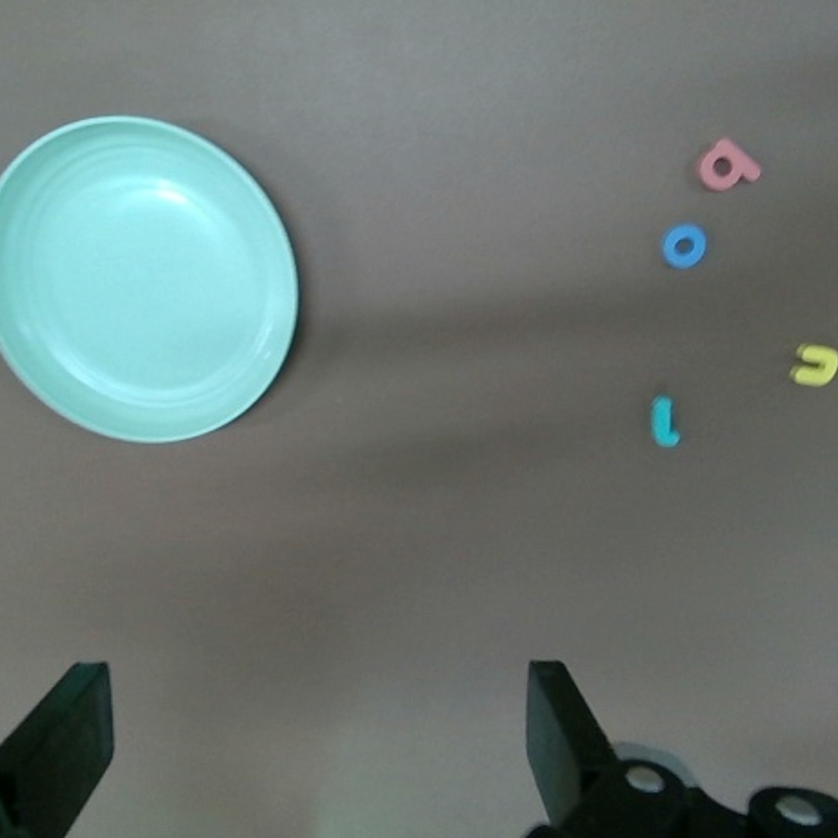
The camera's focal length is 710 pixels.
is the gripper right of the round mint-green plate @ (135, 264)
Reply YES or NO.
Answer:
YES.
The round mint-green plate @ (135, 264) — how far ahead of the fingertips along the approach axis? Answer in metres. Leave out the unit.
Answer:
0.29
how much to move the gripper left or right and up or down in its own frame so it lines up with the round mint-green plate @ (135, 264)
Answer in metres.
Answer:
0.14 to the left, 0.13 up
